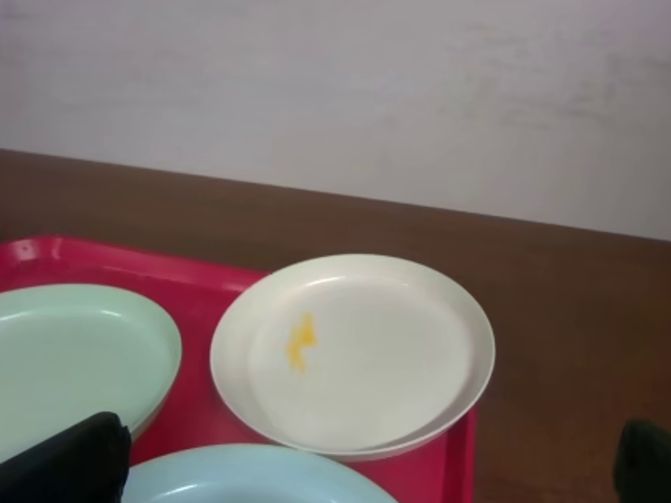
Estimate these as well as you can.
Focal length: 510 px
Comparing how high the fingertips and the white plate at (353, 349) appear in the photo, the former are lower.
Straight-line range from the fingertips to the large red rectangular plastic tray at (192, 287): 14.4 inches.
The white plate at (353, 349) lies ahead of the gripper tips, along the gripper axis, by 8.9 inches.
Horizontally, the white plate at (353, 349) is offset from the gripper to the left.
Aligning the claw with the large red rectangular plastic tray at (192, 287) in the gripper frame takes 5.9 inches left and 5.3 inches down.
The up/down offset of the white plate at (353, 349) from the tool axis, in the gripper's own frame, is 5.5 inches down.
